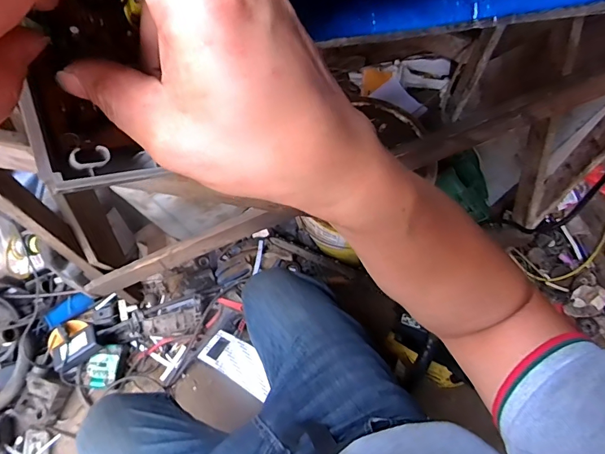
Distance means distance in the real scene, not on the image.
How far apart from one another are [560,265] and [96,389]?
1124 mm

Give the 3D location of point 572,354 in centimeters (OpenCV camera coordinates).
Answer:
(17.4, 8.2, 26.1)

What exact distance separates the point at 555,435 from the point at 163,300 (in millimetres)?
873

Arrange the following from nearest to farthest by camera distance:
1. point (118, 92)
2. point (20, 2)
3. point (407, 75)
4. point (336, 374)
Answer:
point (20, 2)
point (118, 92)
point (336, 374)
point (407, 75)

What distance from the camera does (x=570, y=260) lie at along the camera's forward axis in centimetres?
99.5

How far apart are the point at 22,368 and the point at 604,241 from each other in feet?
4.380

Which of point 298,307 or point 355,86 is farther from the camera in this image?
point 355,86

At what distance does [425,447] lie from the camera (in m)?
0.422

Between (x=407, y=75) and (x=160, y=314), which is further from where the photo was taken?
(x=407, y=75)

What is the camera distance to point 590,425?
233 millimetres

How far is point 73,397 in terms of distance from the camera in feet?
2.970

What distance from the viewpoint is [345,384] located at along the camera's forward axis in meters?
0.614

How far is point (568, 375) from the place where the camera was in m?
0.250

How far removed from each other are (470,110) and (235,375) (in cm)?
86.9

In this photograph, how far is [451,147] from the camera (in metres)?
0.522

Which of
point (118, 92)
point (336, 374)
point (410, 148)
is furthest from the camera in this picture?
point (336, 374)

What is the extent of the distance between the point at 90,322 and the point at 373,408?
691 millimetres

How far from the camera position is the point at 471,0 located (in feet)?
0.790

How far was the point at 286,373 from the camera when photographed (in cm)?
64.1

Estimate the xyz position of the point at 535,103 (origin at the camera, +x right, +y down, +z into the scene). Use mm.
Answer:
(270, -143, 473)

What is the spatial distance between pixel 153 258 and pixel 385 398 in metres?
0.450

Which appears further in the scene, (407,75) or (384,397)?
(407,75)

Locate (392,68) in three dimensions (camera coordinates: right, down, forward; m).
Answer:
(0.262, -0.462, 1.184)
